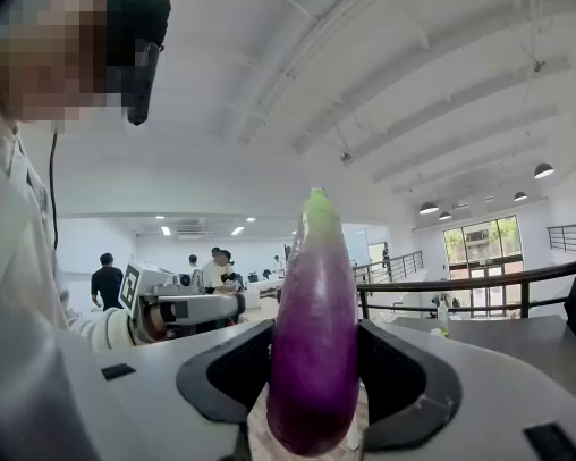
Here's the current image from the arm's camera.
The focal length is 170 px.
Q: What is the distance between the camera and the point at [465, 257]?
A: 4.81 m.
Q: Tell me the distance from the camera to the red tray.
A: I don't see a red tray.
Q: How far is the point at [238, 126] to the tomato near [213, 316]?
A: The camera can't see the tomato from here.
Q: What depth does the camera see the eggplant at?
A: It's 0.08 m away.
